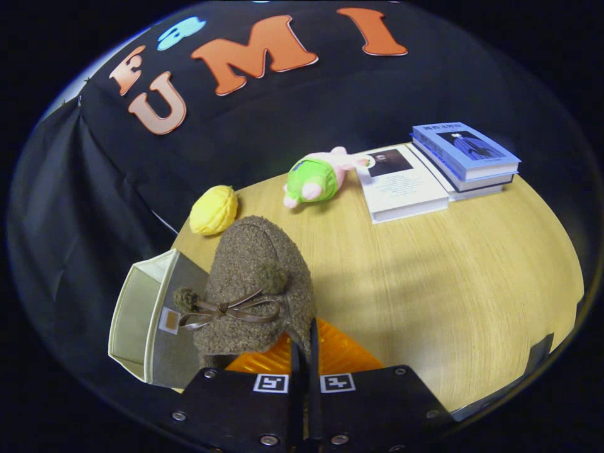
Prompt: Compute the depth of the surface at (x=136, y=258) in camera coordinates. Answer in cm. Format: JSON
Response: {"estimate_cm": 78.5}

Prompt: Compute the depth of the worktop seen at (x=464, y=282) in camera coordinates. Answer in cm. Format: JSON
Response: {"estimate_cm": 22.6}

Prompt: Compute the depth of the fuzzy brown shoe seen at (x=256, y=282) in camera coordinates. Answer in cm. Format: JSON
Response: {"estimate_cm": 12.0}

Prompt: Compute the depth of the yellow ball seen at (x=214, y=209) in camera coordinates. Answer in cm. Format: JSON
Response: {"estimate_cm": 53.8}

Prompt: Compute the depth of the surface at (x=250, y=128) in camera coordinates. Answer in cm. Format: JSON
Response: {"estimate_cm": 63.9}

